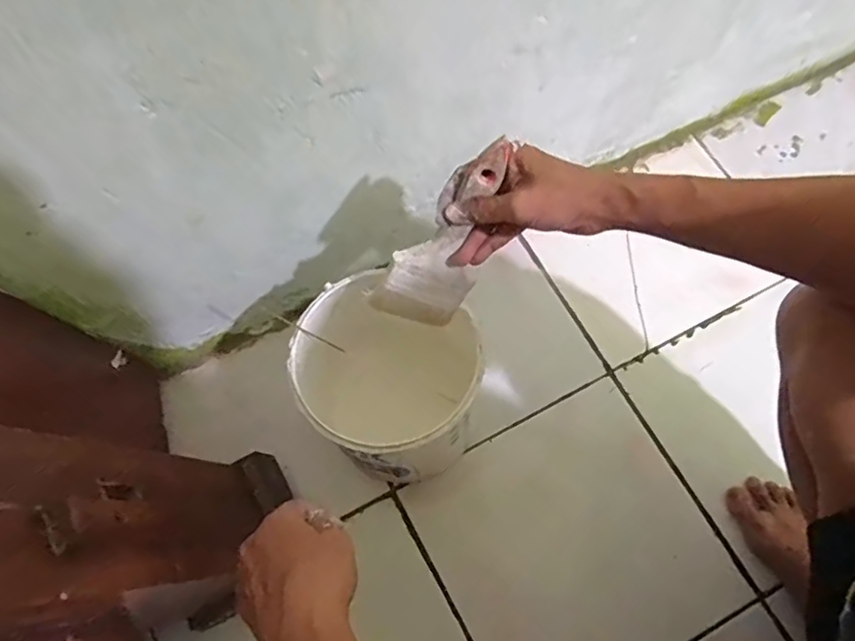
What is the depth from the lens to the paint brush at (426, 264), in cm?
48.6
